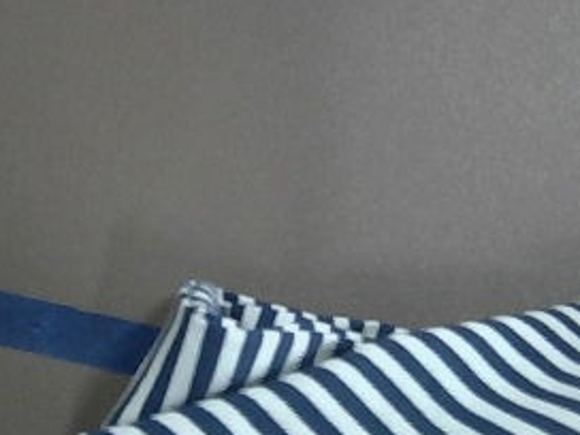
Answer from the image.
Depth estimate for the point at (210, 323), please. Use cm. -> 16.9 cm.
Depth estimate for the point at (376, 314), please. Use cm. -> 18.5 cm.
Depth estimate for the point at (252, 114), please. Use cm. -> 18.9 cm.
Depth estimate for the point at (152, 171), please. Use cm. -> 18.4 cm.
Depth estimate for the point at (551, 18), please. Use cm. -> 20.2 cm.
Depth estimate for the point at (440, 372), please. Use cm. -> 17.4 cm.
